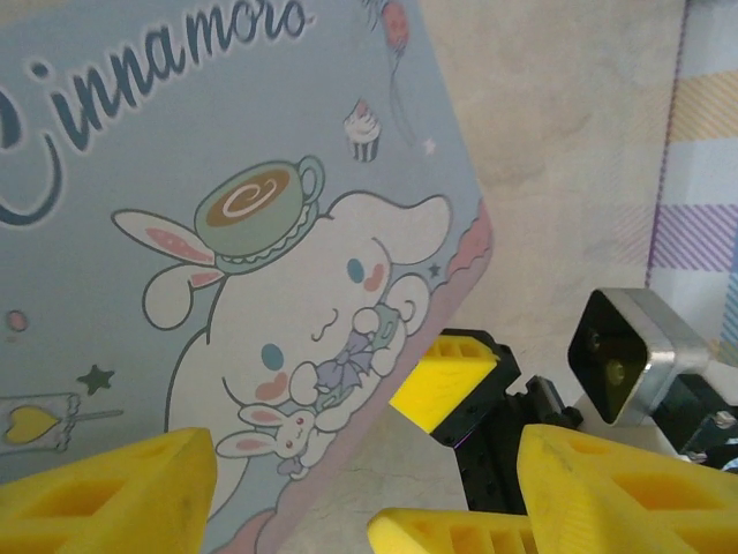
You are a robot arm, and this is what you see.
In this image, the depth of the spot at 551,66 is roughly 0.349 m.
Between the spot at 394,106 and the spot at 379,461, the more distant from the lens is the spot at 379,461.
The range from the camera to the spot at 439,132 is 0.150 m.
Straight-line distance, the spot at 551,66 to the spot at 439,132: 0.260 m.
